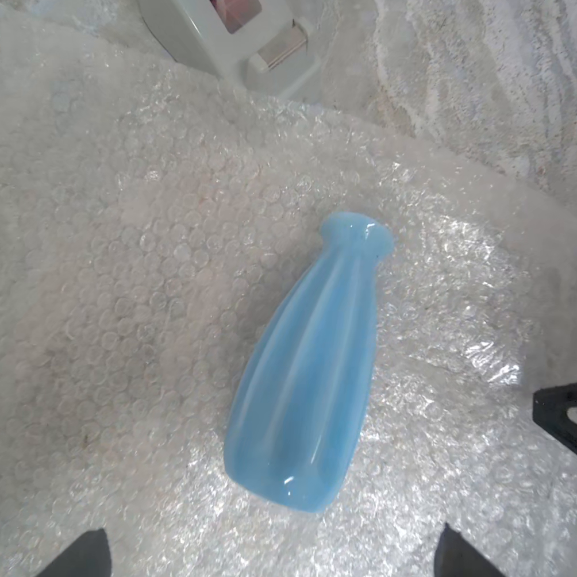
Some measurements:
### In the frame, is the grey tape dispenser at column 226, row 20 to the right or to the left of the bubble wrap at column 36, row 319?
right

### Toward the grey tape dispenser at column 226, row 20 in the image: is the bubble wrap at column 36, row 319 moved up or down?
up

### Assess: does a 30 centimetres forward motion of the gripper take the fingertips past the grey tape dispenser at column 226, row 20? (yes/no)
Yes

